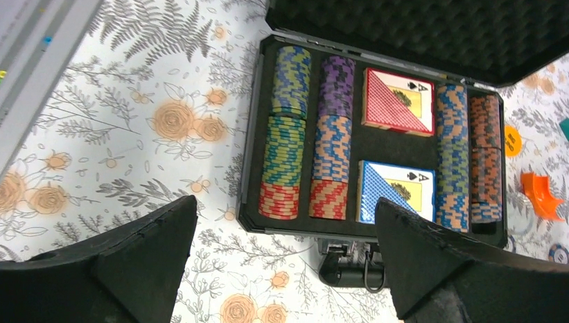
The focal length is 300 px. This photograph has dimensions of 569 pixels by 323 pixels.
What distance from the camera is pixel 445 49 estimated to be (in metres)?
0.354

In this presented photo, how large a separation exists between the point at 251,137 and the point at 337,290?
0.207 m

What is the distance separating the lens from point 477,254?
75mm

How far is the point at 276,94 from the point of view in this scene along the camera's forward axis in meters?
0.302

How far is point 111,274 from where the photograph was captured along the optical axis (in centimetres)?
7.8

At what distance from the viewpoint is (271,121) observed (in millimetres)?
300

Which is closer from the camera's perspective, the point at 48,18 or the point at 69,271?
the point at 69,271

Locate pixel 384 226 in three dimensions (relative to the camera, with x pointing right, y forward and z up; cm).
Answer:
(4.4, 13.0, -2.8)

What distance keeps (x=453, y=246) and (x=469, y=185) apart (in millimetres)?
312

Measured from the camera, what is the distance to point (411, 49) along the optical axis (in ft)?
1.166

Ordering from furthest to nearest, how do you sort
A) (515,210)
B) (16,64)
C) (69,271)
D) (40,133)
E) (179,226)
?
(515,210) > (16,64) > (40,133) > (179,226) > (69,271)

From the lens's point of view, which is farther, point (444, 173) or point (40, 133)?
point (444, 173)

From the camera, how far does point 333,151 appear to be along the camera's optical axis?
0.300 m

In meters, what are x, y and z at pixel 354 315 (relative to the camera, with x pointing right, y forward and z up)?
(0.084, 0.351, -0.184)

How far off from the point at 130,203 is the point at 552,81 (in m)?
0.672

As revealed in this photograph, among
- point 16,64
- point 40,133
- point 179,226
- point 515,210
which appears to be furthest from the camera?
point 515,210

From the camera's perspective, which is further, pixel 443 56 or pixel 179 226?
pixel 443 56

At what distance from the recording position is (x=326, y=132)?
305 mm

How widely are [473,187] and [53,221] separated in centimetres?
46.0

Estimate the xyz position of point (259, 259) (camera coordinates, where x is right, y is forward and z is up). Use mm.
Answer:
(-28, 332, -109)

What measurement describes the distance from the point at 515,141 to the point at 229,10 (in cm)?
46.4

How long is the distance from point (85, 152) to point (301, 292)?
277mm

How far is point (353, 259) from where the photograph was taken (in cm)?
36.0
